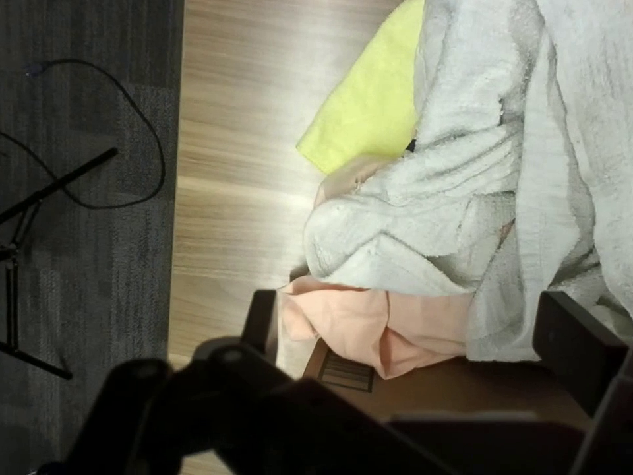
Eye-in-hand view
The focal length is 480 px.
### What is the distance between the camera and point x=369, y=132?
approximately 36.4 cm

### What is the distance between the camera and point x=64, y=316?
approximately 132.0 cm

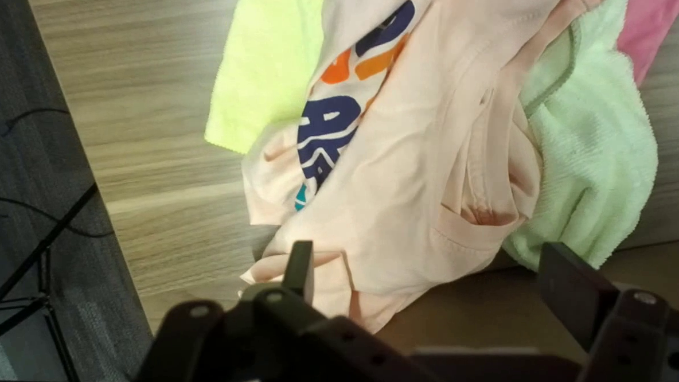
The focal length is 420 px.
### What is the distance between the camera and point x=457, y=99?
approximately 24.5 cm

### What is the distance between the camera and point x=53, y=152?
approximately 111.5 cm

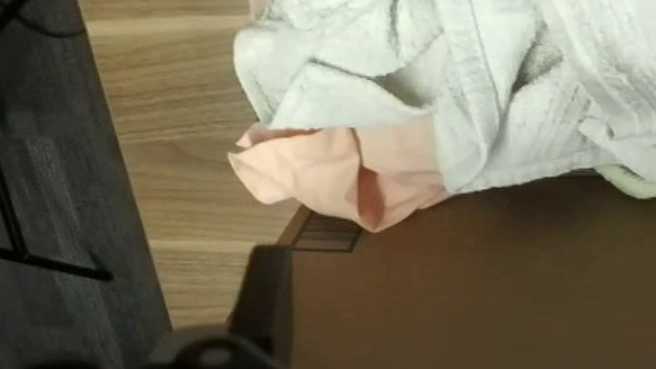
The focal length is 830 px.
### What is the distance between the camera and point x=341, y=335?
approximately 38.5 cm

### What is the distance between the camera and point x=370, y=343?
approximately 37.6 cm

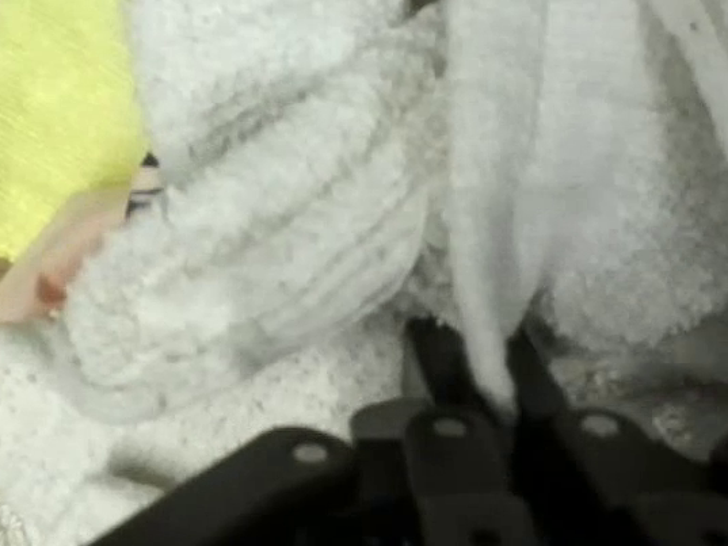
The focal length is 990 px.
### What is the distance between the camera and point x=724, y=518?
approximately 10.4 cm

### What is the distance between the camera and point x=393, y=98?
approximately 15.3 cm

